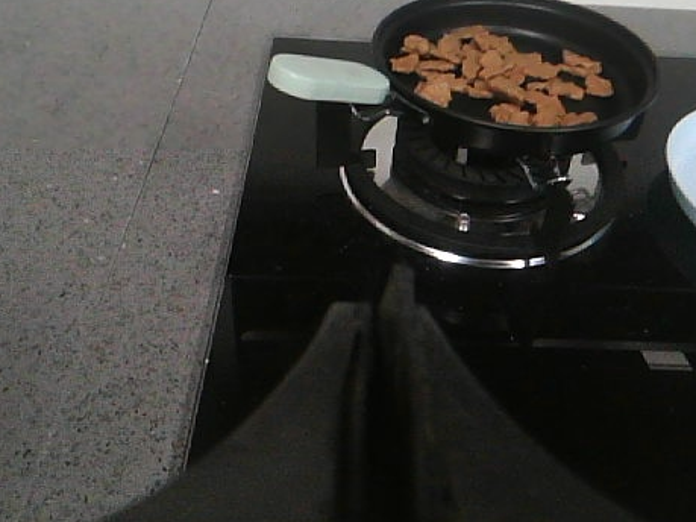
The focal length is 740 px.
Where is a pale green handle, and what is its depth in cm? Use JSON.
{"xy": [302, 76], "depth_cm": 33.4}
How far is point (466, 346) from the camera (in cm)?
37.1
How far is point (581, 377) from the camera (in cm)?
36.2
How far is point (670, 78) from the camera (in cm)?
60.0
